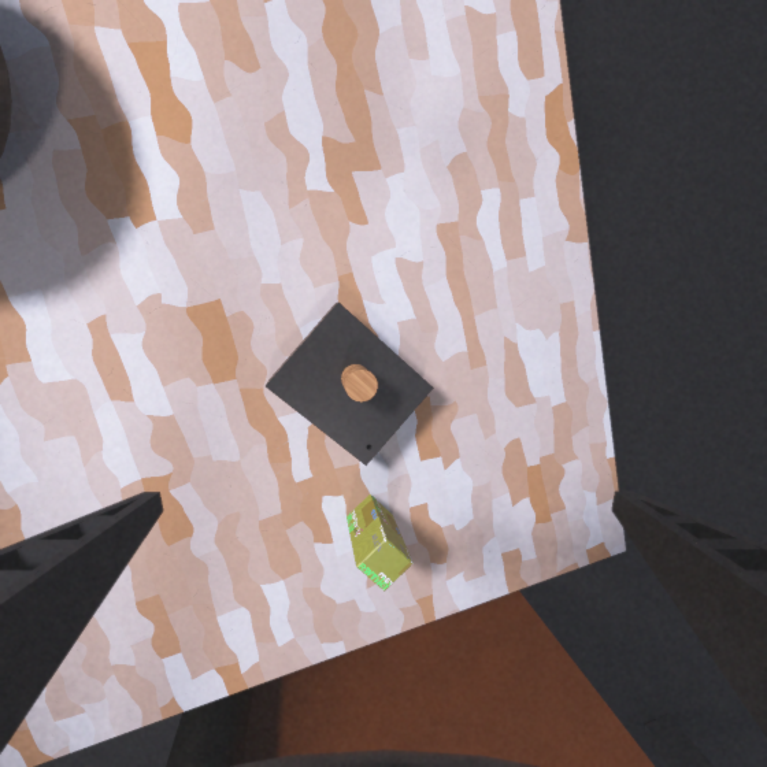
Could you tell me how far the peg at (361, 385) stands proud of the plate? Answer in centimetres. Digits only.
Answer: 2.9
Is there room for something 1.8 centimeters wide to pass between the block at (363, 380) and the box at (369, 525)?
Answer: Yes.
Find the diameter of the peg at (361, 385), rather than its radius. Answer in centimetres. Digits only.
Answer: 1.9
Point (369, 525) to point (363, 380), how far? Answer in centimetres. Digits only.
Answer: 10.8
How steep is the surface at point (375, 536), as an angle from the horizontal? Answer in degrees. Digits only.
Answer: 90
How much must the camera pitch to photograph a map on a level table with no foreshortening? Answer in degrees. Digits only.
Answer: 14
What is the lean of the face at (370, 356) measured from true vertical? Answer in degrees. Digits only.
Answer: 90
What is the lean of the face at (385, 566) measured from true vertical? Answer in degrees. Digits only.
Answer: 90
